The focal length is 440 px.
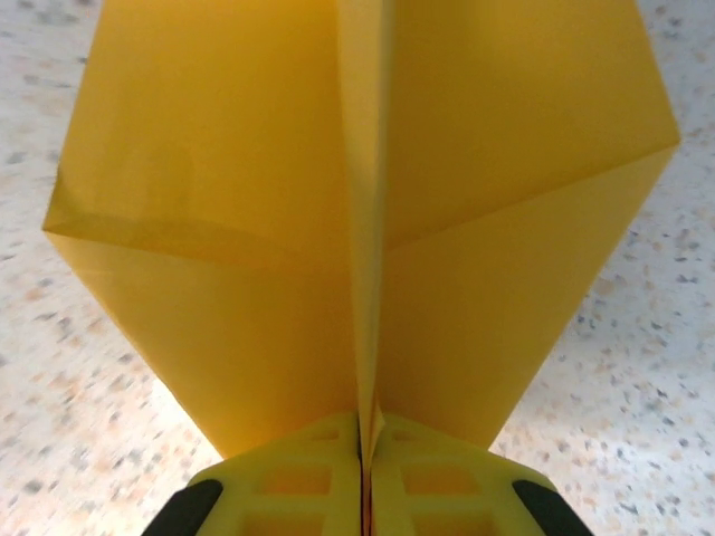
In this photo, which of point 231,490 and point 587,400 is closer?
point 231,490

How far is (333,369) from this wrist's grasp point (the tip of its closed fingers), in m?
0.02

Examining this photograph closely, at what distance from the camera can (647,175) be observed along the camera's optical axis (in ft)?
0.31

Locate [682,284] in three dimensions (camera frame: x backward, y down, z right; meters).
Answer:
(-0.100, 0.003, 0.075)

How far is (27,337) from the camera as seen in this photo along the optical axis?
0.347ft

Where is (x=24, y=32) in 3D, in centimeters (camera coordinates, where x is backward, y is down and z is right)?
(-9.0, -4.9, -6.9)

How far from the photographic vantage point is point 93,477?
0.12 m

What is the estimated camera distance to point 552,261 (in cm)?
9.5

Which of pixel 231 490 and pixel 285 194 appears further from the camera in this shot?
pixel 285 194

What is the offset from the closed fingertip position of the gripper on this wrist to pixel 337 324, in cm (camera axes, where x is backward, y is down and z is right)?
(-0.5, -2.3, -0.6)

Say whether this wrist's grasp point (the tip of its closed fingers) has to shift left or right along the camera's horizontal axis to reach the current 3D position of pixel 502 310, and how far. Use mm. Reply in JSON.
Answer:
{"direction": "right", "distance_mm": 30}

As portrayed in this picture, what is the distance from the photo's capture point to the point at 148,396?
0.11 meters

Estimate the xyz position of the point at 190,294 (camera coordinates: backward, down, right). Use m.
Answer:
(-0.097, 0.005, -0.037)

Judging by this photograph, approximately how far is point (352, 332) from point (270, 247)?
0.03m

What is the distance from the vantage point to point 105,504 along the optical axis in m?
0.12

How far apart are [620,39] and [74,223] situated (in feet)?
0.40

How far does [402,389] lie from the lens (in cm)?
9.8

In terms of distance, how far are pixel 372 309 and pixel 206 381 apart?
0.144ft

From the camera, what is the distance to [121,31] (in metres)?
0.09

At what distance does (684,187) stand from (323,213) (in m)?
0.08

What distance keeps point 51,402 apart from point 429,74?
120 mm

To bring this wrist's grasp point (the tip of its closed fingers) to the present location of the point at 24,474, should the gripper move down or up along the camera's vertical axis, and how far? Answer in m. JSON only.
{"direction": "down", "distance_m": 0.019}

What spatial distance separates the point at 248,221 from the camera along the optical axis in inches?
3.71

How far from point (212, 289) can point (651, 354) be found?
10.5cm
